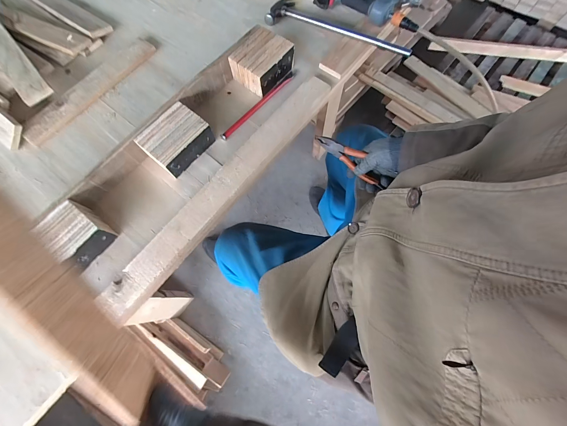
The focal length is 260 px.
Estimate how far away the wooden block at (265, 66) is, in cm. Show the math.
Edges: (284, 38), (239, 84)
True size ≈ 14.4 cm
Apparent size = √((284 - 239)² + (84 - 38)²) = 64 px
Distance from the camera = focal length × true size / apparent size = 260 × 14.4 / 64 = 58.5 cm
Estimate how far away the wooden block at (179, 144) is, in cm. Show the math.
Edges: (154, 160), (199, 115)
True size ≈ 12.8 cm
Apparent size = √((199 - 154)² + (160 - 115)²) = 64 px
Distance from the camera = focal length × true size / apparent size = 260 × 12.8 / 64 = 52.0 cm
